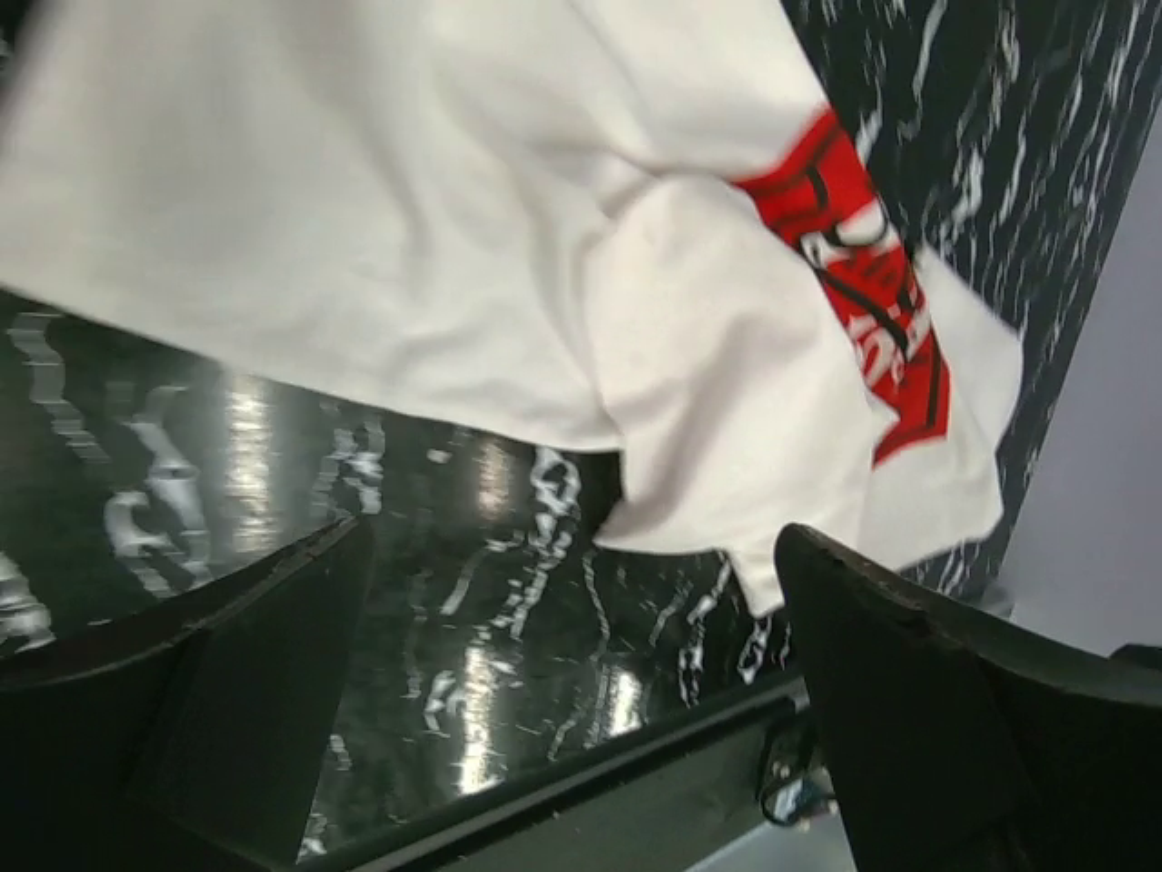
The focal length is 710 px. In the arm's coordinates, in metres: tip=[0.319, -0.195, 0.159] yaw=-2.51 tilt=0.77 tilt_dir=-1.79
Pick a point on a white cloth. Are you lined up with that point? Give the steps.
White cloth: at (449, 209)
Where the gripper would land if lowered straight down: (343, 372)
Offset right in the image ≈ 0.047 m
Offset up in the image ≈ 0.055 m
Image right, in the arm's axes = (cos(yaw), sin(yaw)) = (cos(-2.51), sin(-2.51)) = (-0.807, -0.590)
Image up, in the arm's axes = (-sin(yaw), cos(yaw)) = (0.590, -0.807)
Move = offset right × image right + offset up × image up = 0.047 × (-0.807, -0.590) + 0.055 × (0.590, -0.807) = (-0.005, -0.072) m
New position = tip + move = (0.319, -0.195) + (-0.005, -0.072) = (0.314, -0.267) m
Distance to move = √((-0.005)² + (-0.072)²) = 0.072 m
Lined up (within 0.02 m)? 0.072 ≥ 0.02, so no
